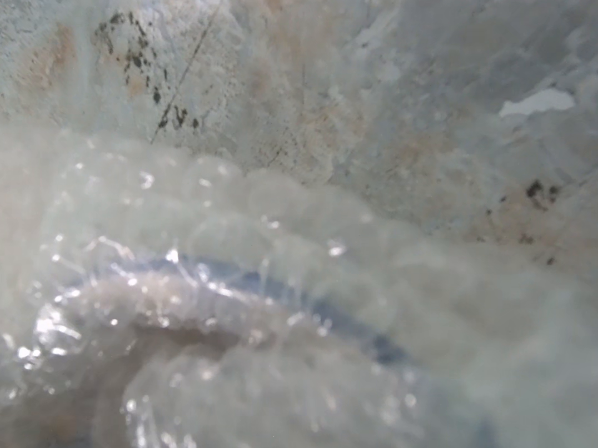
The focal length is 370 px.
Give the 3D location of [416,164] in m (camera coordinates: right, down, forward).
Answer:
(0.026, -0.013, 0.095)

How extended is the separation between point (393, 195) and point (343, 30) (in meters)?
0.038

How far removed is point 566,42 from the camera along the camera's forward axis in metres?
0.085

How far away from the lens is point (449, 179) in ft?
0.308

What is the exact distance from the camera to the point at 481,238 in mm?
95

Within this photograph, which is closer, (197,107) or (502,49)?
(502,49)

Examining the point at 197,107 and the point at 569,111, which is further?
the point at 197,107

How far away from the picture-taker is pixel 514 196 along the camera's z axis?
0.300 feet

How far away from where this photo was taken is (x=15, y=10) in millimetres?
122

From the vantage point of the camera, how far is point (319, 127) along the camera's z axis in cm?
9.9

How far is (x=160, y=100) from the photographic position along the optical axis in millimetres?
111

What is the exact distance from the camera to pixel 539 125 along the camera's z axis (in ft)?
0.289

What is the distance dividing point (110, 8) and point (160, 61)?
0.96 inches

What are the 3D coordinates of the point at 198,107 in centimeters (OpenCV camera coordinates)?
(-3.0, -3.2, 10.7)

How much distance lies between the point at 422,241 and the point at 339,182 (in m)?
0.024

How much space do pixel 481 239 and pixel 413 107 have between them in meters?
0.032
